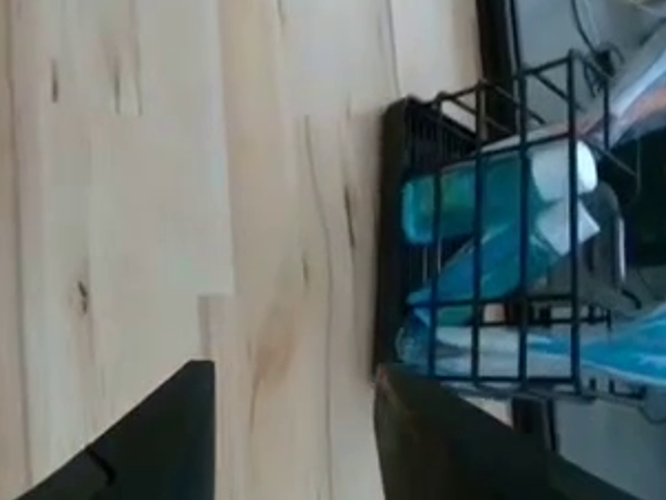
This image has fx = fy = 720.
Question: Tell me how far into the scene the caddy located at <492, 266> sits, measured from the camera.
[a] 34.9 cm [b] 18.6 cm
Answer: [a] 34.9 cm

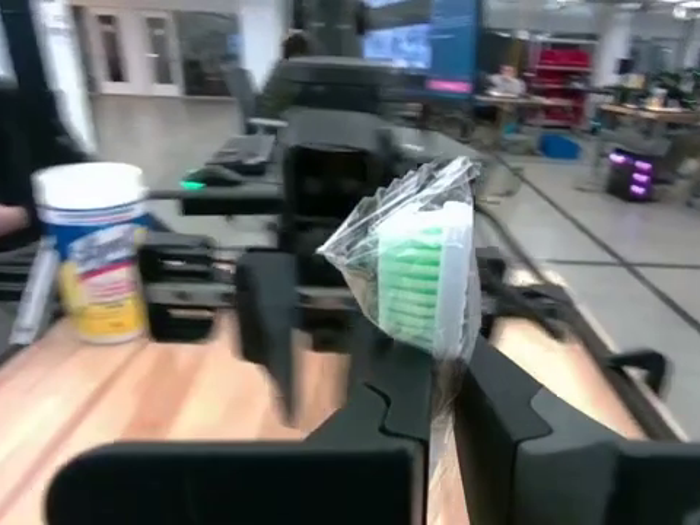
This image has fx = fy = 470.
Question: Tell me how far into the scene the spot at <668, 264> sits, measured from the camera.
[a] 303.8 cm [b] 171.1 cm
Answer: [a] 303.8 cm

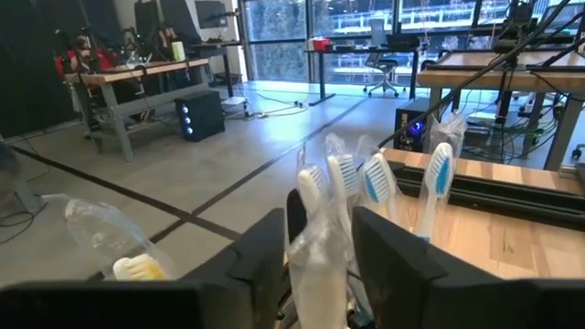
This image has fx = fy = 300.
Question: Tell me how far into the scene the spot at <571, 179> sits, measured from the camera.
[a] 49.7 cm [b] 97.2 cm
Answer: [a] 49.7 cm

